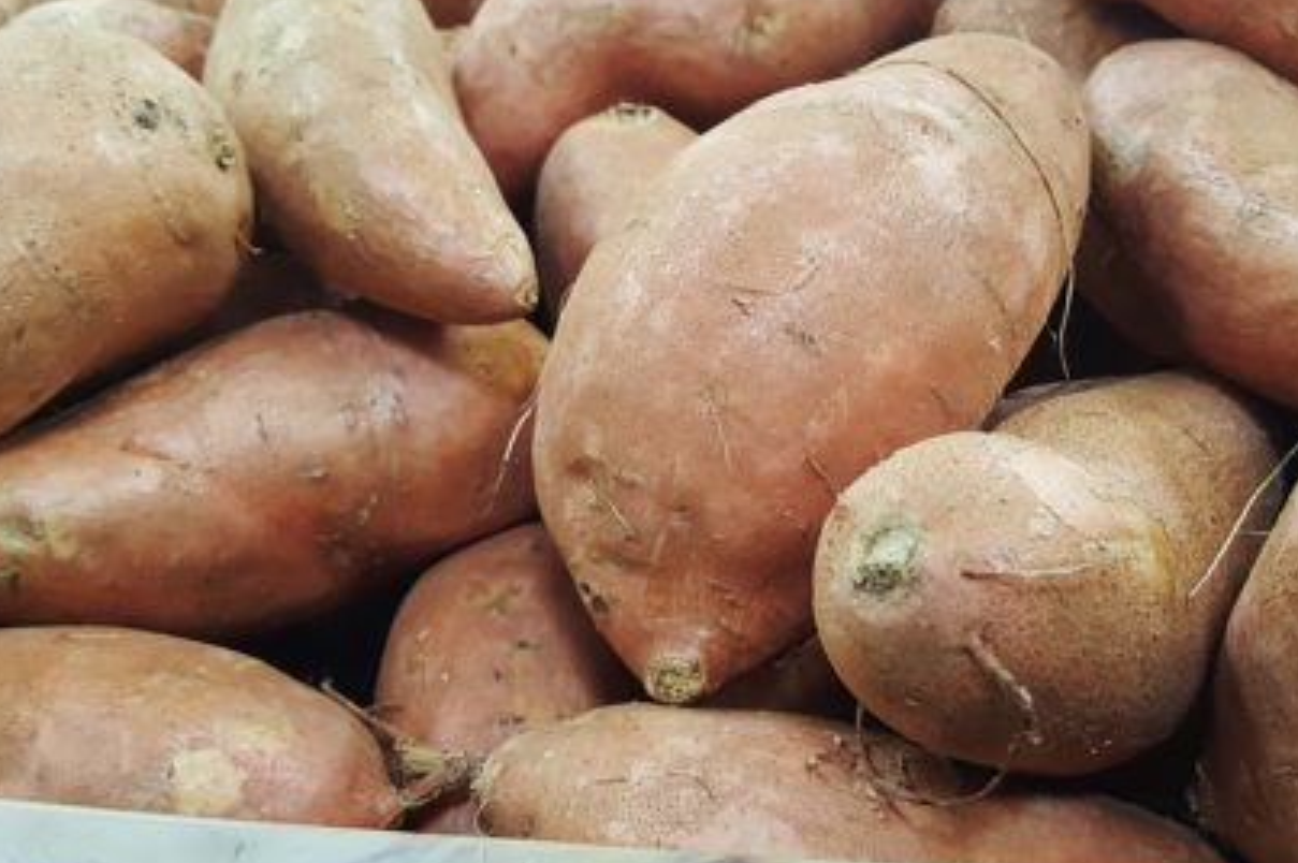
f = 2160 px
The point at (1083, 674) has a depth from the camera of 0.415m.
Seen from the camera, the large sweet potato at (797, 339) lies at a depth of 0.469m.
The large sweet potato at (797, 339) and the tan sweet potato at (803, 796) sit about 0.098m from each other.
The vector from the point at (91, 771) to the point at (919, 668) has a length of 0.190m.
